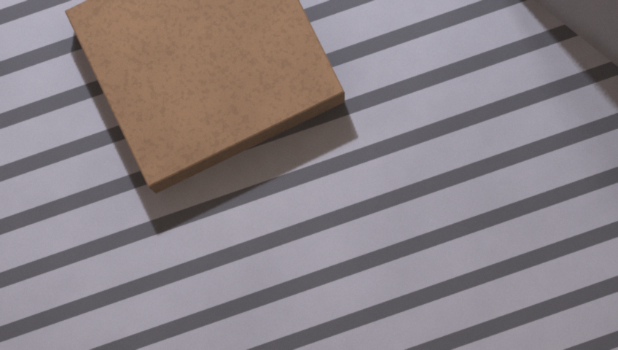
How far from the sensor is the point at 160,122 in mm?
929

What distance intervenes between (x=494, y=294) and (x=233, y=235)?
0.156m

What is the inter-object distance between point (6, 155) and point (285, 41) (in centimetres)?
18.0

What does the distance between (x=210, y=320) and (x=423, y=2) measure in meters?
0.225

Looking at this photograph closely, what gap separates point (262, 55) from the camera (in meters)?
0.932

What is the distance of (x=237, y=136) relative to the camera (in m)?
0.927

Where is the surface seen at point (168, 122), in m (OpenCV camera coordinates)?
(-0.080, -0.030, 0.929)

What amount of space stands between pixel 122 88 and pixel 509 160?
22.9 centimetres

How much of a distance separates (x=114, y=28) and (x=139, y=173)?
8.8 centimetres

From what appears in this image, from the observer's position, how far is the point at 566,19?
0.955m

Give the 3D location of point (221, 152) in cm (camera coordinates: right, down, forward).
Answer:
(-5.0, -1.3, 93.0)

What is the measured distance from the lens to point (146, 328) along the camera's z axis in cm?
95.4

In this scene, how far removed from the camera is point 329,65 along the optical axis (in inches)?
36.63

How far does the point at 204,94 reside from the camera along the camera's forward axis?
930 millimetres

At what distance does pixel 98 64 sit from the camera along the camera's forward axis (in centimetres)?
93.4

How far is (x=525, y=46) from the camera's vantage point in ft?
3.172

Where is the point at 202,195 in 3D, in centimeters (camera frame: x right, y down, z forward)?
(-6.2, 1.2, 96.2)

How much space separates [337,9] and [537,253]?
0.609ft
